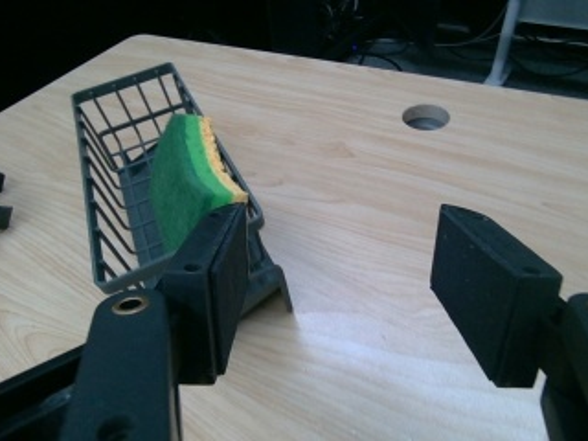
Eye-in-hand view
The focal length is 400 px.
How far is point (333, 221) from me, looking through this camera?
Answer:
343 mm
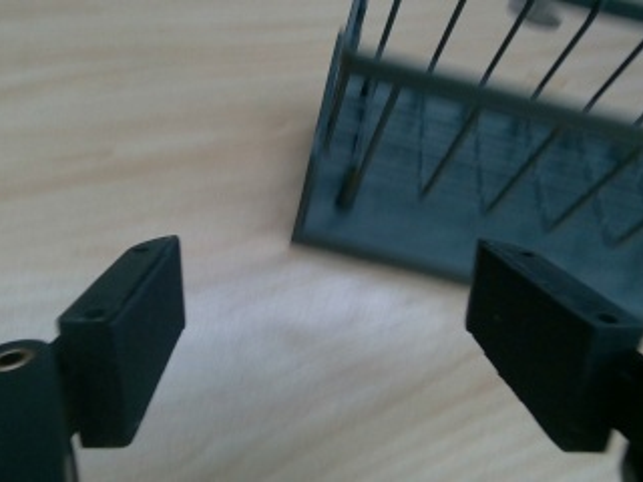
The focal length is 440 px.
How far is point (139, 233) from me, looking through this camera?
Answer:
196 mm
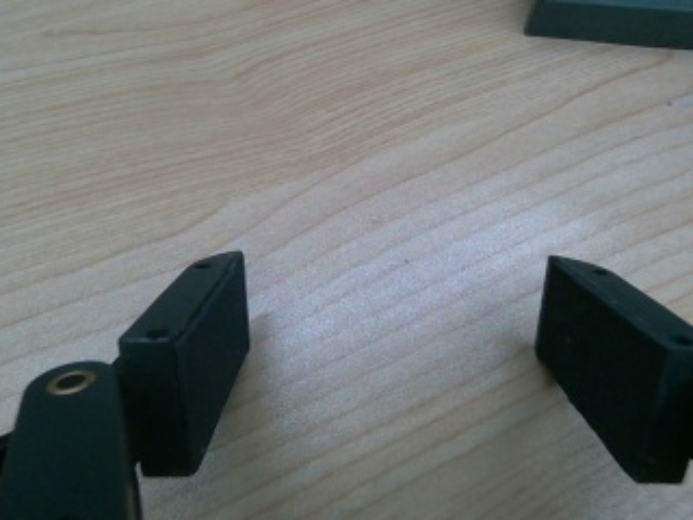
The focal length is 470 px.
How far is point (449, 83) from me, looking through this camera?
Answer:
153 mm
